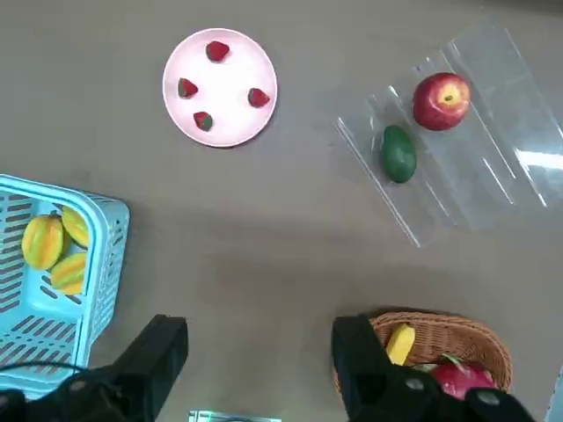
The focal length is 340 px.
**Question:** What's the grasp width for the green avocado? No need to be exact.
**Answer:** approximately 6 centimeters

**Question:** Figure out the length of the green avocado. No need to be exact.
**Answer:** approximately 10 centimeters

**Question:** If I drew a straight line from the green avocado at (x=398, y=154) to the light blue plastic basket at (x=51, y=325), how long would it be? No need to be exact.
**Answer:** approximately 70 centimeters

